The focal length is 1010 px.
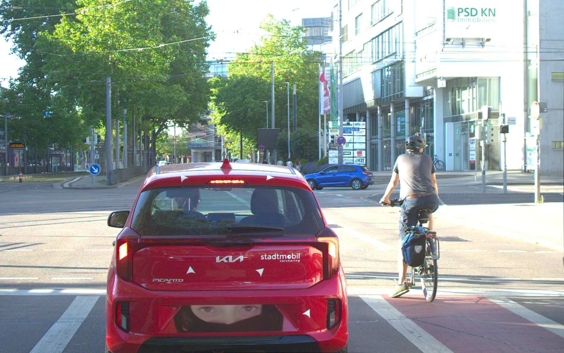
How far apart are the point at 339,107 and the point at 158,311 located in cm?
7009

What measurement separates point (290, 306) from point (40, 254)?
10320mm

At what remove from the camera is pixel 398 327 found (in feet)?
30.6

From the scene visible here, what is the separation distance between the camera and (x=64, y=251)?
16.3 m

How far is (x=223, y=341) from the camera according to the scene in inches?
248

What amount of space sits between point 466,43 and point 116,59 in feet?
76.6

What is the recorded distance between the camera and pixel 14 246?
1727 centimetres

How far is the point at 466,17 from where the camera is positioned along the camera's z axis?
67.3 m

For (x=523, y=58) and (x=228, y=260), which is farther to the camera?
(x=523, y=58)

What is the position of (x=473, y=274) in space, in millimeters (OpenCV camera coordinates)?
(2648, 1379, 13759)

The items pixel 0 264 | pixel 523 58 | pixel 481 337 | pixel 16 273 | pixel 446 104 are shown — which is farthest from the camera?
pixel 446 104

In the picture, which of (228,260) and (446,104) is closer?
(228,260)

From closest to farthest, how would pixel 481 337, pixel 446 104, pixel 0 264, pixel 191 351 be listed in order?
pixel 191 351 < pixel 481 337 < pixel 0 264 < pixel 446 104

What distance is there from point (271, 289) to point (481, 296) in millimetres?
5684

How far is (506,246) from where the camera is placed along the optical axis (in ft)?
61.1

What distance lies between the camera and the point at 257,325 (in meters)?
6.30

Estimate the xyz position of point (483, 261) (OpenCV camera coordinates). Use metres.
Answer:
(3.15, 1.36, 15.58)

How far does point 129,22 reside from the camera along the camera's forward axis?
207ft

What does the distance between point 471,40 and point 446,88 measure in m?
9.27

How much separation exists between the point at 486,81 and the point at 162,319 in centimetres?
6430

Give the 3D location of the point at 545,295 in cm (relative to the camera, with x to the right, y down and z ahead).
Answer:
(308, 141, 1171)

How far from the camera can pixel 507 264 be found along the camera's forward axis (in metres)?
15.2

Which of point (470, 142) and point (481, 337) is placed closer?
point (481, 337)
